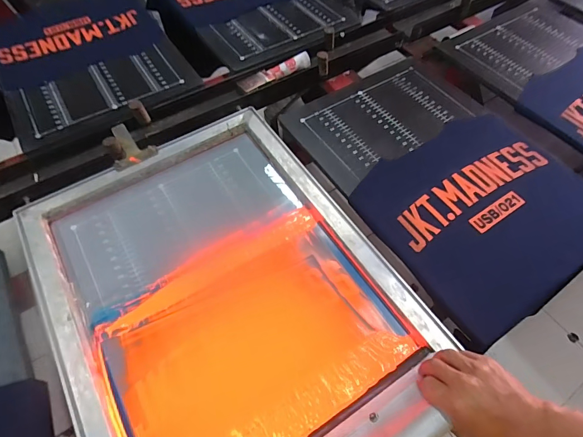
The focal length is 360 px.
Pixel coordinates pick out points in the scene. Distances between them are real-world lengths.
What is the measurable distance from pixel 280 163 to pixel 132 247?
0.964 feet

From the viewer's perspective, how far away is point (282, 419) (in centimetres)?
48.0

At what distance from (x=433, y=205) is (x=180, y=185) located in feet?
1.553

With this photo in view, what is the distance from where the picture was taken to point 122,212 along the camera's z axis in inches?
26.64

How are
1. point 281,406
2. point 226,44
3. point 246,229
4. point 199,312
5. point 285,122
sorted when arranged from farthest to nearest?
point 226,44
point 285,122
point 246,229
point 199,312
point 281,406

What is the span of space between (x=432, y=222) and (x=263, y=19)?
73.6 centimetres

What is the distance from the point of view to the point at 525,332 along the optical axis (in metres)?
1.270

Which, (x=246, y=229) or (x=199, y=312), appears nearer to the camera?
(x=199, y=312)

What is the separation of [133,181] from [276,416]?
18.99 inches

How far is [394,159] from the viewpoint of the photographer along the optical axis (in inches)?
27.61

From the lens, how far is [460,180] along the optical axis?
2.158 feet

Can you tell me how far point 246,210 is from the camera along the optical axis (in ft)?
2.201

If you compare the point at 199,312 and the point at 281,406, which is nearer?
the point at 281,406

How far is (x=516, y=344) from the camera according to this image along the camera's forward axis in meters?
1.293

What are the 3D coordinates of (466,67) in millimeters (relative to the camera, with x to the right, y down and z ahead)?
(430, -372, 843)

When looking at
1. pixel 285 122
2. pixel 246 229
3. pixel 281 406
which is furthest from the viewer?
pixel 285 122

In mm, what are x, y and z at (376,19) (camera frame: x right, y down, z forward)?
(233, -545, 963)

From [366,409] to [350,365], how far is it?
0.244 ft

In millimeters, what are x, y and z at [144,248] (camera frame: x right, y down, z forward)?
(-245, 50, 635)

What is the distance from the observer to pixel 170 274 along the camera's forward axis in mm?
609

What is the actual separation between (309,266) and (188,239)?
0.713 ft

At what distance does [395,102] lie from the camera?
32.14 inches

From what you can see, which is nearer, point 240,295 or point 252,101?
point 240,295
